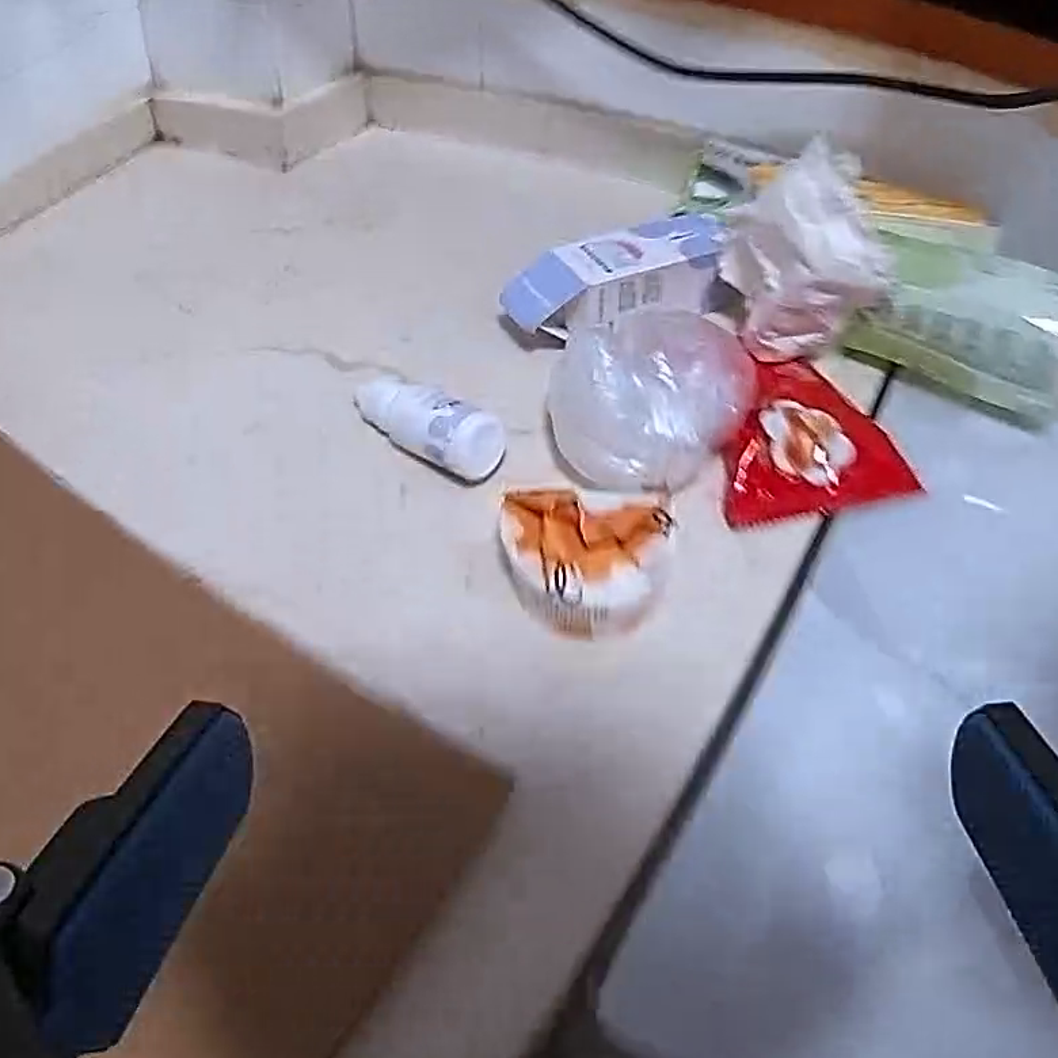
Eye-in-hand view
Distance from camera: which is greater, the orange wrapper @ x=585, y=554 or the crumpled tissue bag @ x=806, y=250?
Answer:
The crumpled tissue bag.
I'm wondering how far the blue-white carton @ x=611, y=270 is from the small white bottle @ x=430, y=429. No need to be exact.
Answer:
Around 11 centimeters.
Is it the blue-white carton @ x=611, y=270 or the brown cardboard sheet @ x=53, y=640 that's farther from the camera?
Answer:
The blue-white carton.
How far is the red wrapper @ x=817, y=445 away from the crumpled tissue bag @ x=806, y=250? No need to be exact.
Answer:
Around 8 centimeters.
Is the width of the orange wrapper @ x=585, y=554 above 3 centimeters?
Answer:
Yes.
